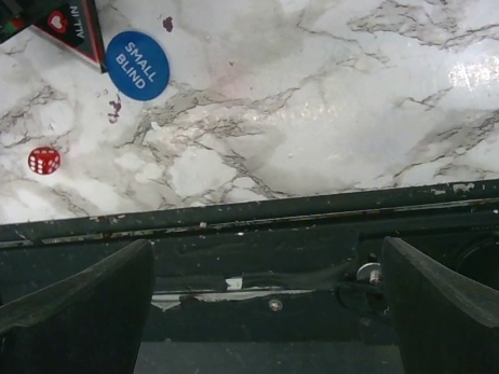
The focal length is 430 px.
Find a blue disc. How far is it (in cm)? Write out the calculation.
Position in the image: (137, 66)
Opposite edges: (112, 40), (162, 90)
Size in the image = √((162 - 112)² + (90 - 40)²) = 71 px
Physical size ≈ 4.9 cm
Depth = focal length × physical size / size in the image = 430 × 4.9 / 71 = 29.7 cm
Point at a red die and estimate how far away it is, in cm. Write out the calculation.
Position in the image: (44, 158)
Opposite edges: (43, 147), (43, 174)
Size in the image = 174 - 147 = 27 px
Physical size ≈ 2.3 cm
Depth = focal length × physical size / size in the image = 430 × 2.3 / 27 = 36.6 cm
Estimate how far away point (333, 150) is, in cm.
30.0
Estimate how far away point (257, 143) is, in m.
0.312
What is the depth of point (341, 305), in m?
0.357
